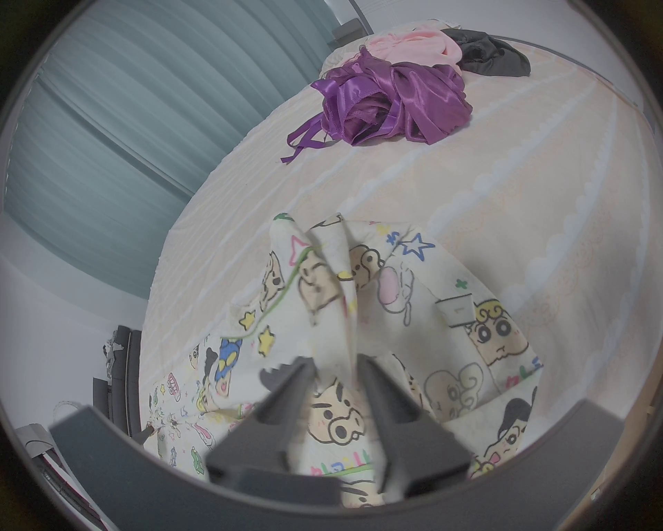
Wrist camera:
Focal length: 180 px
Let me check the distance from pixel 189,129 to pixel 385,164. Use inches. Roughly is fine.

about 58 in

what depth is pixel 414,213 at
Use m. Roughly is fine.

about 0.14 m

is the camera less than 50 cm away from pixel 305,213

yes

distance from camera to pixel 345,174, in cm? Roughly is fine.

about 20 cm

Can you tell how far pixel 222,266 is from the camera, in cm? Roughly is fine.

about 27 cm

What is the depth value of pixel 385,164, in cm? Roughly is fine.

about 17 cm

